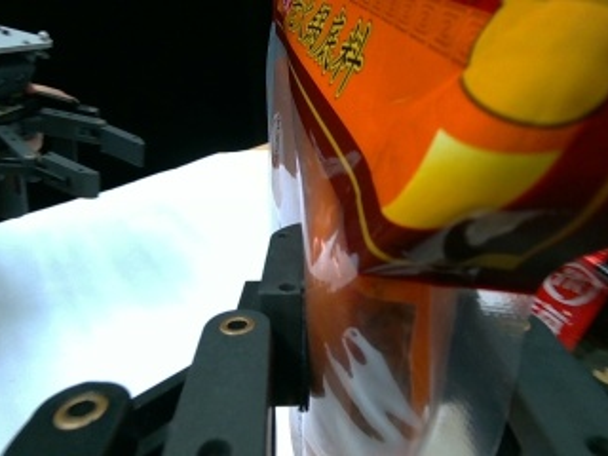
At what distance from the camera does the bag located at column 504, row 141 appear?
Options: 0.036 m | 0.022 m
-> 0.036 m
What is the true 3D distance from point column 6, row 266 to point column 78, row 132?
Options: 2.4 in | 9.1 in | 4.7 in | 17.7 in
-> 9.1 in
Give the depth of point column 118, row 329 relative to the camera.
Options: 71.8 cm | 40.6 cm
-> 40.6 cm
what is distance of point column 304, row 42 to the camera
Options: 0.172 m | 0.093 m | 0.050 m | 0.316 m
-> 0.093 m
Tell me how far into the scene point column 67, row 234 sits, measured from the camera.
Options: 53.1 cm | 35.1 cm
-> 53.1 cm
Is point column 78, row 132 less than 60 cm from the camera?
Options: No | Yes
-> Yes
